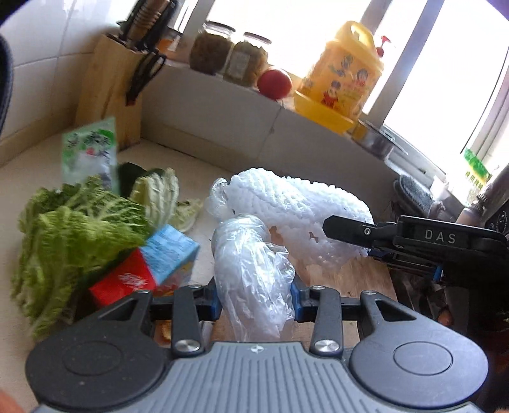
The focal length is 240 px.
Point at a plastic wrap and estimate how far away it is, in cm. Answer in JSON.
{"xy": [253, 270], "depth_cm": 11.3}
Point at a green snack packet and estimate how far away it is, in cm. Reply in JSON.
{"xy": [89, 151], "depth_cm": 21.7}
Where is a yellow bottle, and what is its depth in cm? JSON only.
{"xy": [331, 96], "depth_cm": 40.7}
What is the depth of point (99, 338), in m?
0.06
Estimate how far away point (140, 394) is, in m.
0.04
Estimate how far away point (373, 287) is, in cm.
36.4
